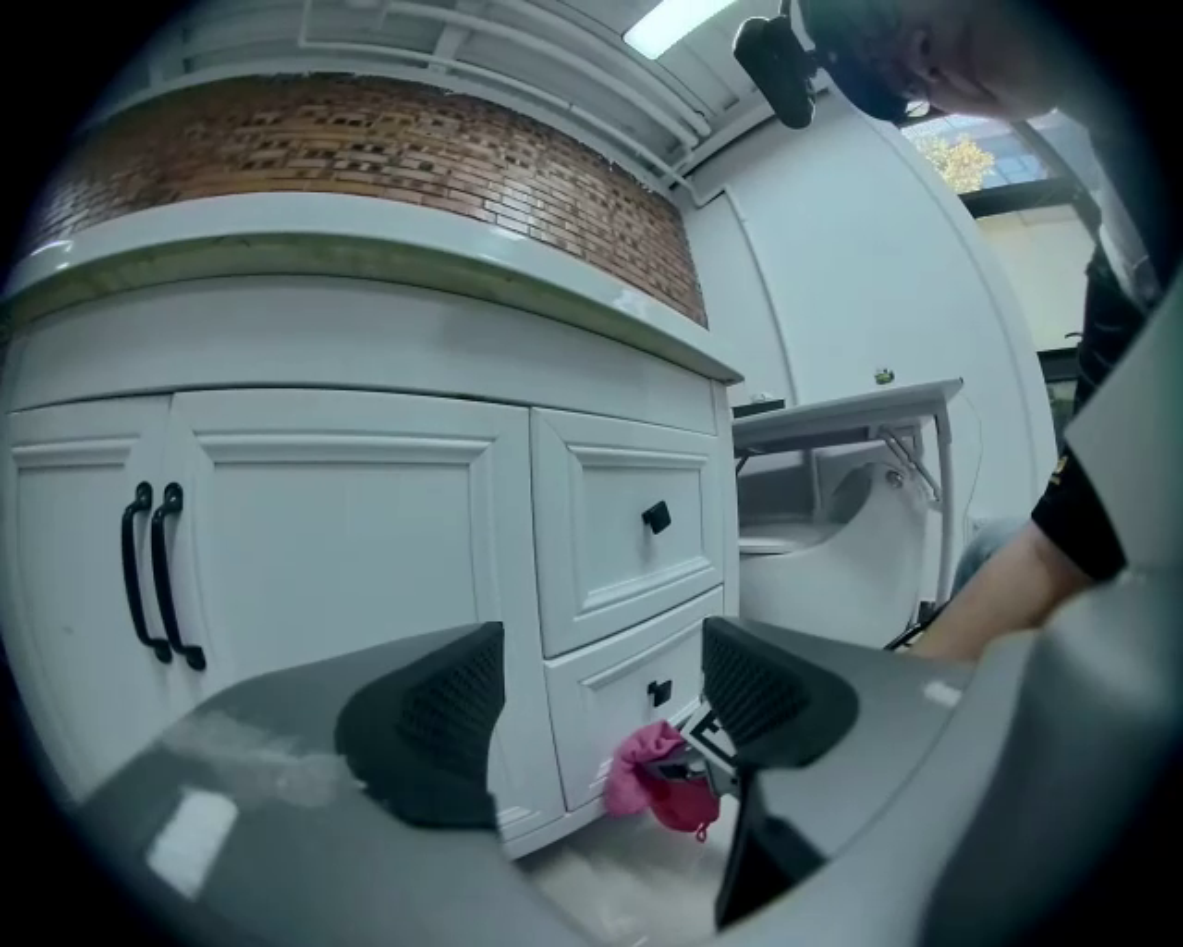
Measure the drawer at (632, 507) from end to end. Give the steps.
Physical size ≈ 22.0 cm
Edges: (630, 421), (636, 623)
Apparent size = √((636 − 630)² + (623 − 421)²) = 202 px
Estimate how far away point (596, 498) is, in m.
0.271
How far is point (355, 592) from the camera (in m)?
0.148
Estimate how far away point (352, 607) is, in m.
0.144
